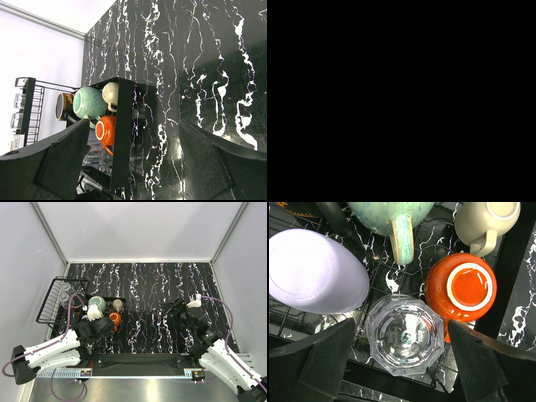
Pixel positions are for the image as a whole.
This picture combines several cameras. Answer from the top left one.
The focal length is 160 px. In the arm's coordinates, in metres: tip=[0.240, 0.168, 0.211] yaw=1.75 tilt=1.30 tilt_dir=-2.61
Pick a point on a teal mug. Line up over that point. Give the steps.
Teal mug: at (89, 103)
Going straight down, the gripper lands at: (229, 132)
Gap right in the image ≈ -0.339 m
Gap up in the image ≈ 0.102 m
Image right, in the arm's axes = (cos(yaw), sin(yaw)) = (cos(1.75), sin(1.75)) = (-0.178, 0.984)
Image up, in the arm's axes = (-sin(yaw), cos(yaw)) = (-0.984, -0.178)
Move = gap right × image right + gap up × image up = -0.339 × (-0.178, 0.984) + 0.102 × (-0.984, -0.178) = (-0.040, -0.352) m
Target = tip + move = (0.240, 0.168) + (-0.040, -0.352) = (0.200, -0.184) m
Length of the move = √((-0.040)² + (-0.352)²) = 0.354 m
Lined up already (within 0.02 m)? 0.354 ≥ 0.02, so no
